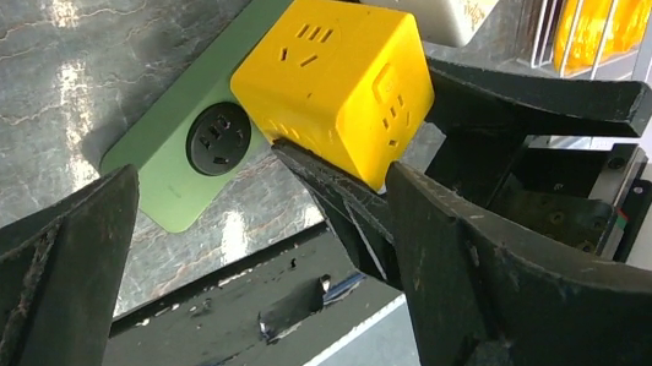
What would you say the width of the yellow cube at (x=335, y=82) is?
My estimate is 8.0 cm.
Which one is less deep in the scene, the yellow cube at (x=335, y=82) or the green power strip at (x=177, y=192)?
Going with the yellow cube.
